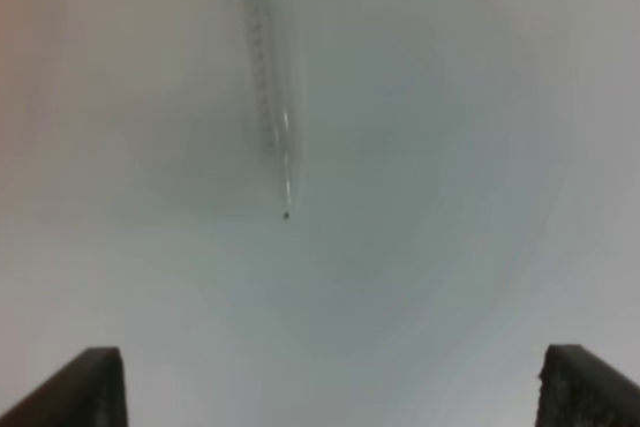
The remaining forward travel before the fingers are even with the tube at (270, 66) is 222 millimeters.
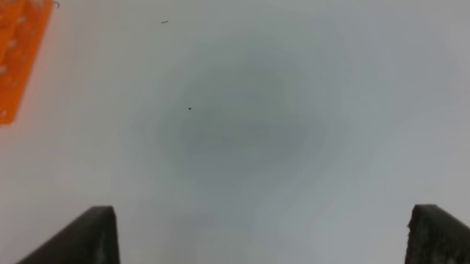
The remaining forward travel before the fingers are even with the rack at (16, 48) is 358 millimeters.
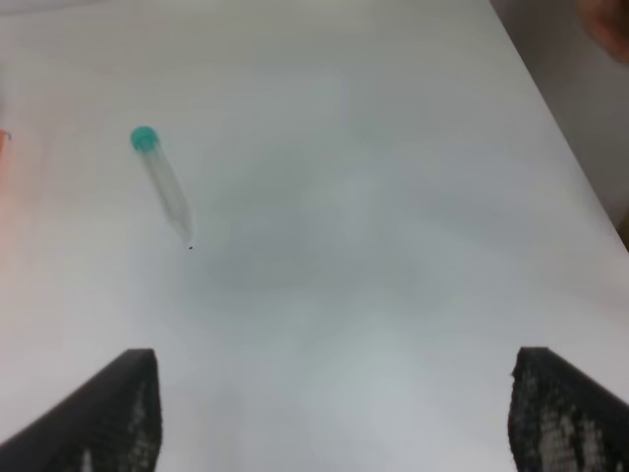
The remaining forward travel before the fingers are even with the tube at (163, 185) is 365 millimeters.
